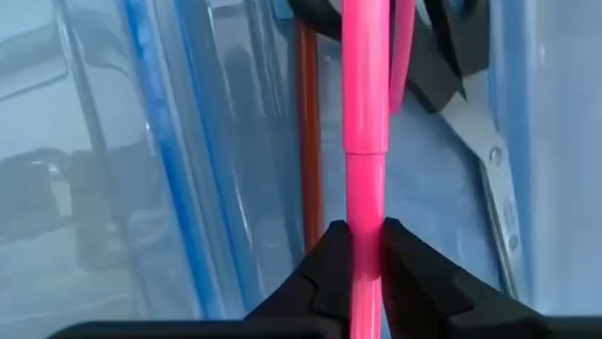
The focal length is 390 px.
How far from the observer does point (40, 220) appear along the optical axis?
0.123 metres

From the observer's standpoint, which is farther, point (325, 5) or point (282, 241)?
point (282, 241)

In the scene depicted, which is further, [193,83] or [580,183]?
[580,183]

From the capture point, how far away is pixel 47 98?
11.7cm

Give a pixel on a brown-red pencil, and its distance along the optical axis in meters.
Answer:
[308, 124], 0.133 meters

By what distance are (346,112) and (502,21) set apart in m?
0.102

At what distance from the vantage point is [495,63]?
0.153 m

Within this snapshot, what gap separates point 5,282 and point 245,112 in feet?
0.294

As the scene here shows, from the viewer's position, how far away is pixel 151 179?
0.128m

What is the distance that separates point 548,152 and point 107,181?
177 millimetres

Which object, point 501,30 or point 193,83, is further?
point 501,30

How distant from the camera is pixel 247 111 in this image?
131 mm

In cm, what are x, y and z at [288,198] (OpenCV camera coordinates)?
(-0.4, 1.0, 14.1)

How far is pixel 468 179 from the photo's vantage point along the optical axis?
0.160 meters

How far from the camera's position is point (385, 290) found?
0.092m

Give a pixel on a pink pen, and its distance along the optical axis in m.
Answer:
[366, 87], 0.089 m

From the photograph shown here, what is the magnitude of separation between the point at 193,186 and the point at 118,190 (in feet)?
0.074

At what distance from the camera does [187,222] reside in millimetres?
134

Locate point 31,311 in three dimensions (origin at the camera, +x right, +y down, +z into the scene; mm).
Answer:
(-84, 45, 127)
